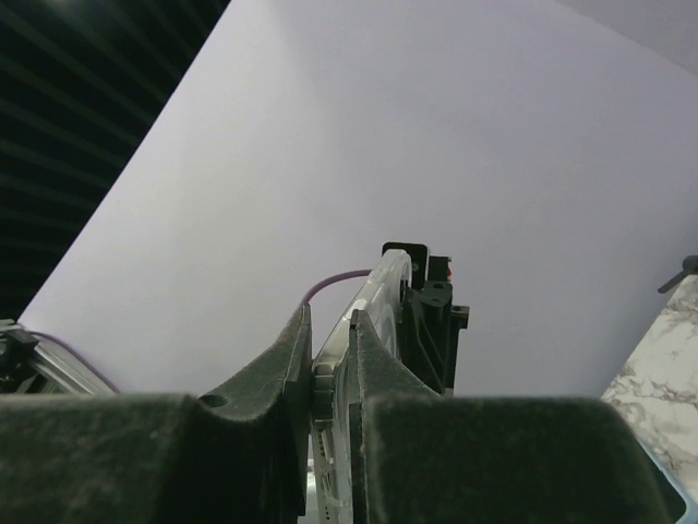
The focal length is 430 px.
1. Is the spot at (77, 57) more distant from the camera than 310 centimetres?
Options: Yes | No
No
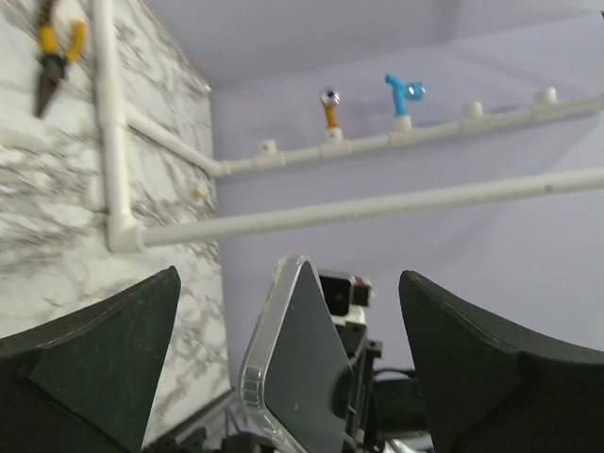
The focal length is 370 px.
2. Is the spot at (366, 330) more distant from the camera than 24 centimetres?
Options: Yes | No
Yes
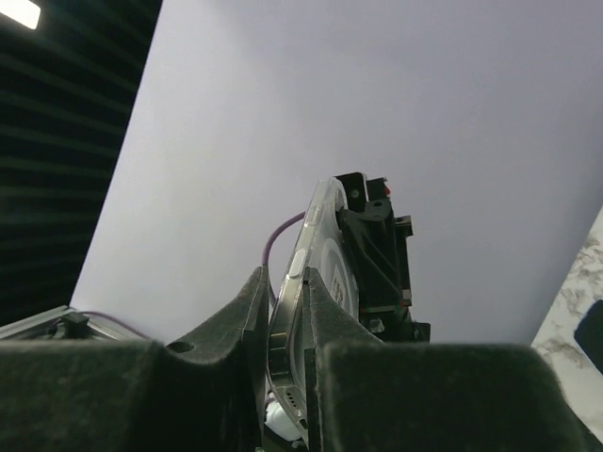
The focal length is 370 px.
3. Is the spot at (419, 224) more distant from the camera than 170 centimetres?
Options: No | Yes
No
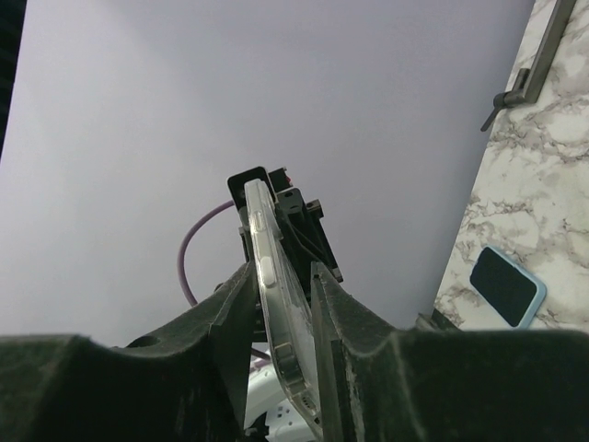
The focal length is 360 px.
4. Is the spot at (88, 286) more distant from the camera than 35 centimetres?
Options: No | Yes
Yes
